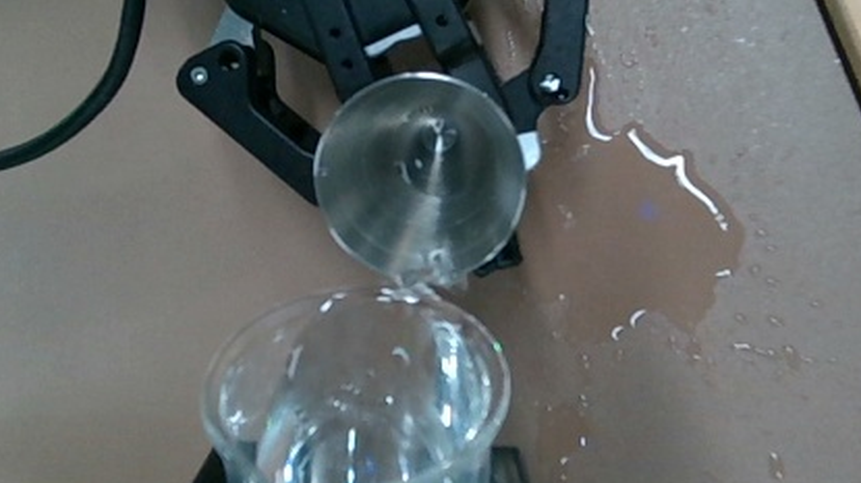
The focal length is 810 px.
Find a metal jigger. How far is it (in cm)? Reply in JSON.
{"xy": [415, 164], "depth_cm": 17.9}
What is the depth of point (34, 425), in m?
0.355
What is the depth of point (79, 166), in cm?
34.8
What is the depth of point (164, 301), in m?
0.337
